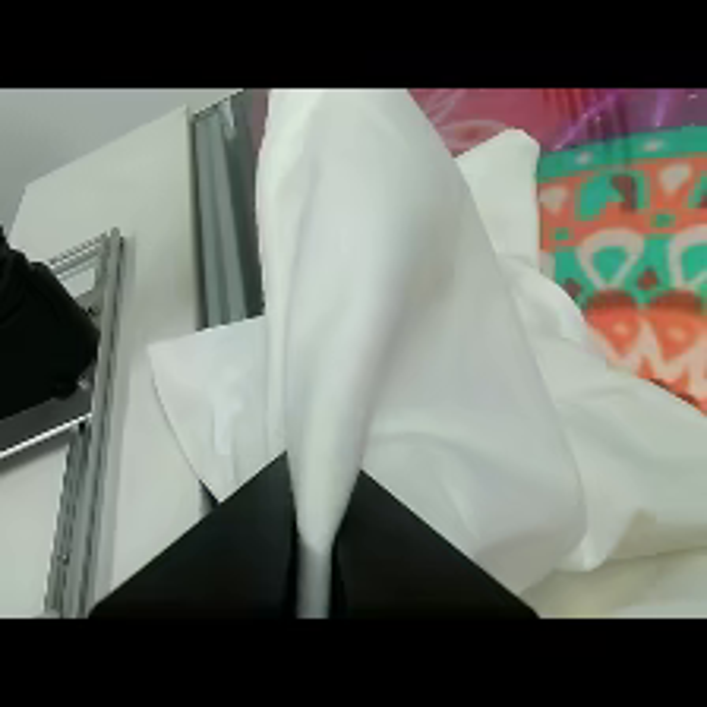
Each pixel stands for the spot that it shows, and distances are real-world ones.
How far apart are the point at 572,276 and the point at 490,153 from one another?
6.46 inches

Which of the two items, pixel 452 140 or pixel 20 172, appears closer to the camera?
pixel 452 140

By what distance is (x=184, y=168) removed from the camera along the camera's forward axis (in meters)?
0.862

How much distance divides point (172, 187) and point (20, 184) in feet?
1.289

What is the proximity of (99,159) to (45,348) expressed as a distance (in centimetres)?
56.9

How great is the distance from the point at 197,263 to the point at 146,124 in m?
0.477

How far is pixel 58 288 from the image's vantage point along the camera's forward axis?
0.576 metres

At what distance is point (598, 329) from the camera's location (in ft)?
1.330

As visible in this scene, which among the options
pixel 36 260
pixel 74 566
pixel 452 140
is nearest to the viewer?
pixel 74 566

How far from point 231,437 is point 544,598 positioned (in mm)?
236

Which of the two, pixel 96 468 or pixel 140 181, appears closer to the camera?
pixel 96 468

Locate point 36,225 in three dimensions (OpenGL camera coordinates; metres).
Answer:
(-0.357, 0.220, -0.955)

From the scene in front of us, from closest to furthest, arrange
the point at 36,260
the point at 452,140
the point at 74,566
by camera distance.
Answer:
the point at 74,566
the point at 452,140
the point at 36,260

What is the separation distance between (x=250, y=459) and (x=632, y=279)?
25.2cm

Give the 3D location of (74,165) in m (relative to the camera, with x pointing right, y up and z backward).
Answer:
(-0.343, 0.335, -1.069)

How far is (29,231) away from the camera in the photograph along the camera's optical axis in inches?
37.31

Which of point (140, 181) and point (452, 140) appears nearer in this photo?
point (452, 140)

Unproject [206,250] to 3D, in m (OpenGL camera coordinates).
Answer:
(-0.096, 0.135, -0.692)

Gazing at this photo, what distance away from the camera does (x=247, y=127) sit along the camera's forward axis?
0.881 metres

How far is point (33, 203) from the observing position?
40.47 inches

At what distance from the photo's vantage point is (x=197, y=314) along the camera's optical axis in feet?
2.014

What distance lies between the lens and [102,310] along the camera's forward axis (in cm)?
65.3

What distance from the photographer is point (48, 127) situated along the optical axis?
3.463 feet
